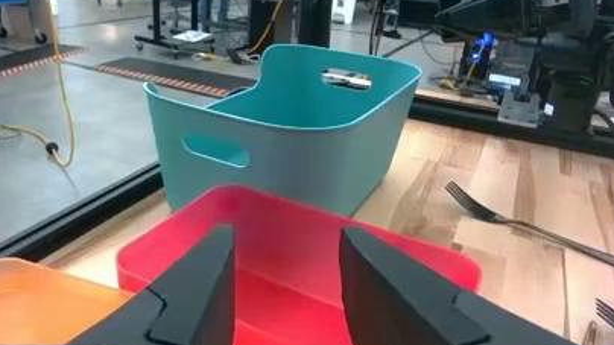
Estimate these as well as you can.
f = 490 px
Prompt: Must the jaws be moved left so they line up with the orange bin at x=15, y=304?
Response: yes

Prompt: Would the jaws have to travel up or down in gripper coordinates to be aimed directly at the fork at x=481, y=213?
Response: down

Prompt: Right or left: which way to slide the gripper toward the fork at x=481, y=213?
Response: right

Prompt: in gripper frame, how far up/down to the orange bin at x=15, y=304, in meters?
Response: 0.108 down

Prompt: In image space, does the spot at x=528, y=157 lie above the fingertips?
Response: yes

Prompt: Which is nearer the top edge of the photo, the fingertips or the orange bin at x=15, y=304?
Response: the fingertips

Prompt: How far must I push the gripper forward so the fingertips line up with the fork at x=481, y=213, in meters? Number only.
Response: 0.335

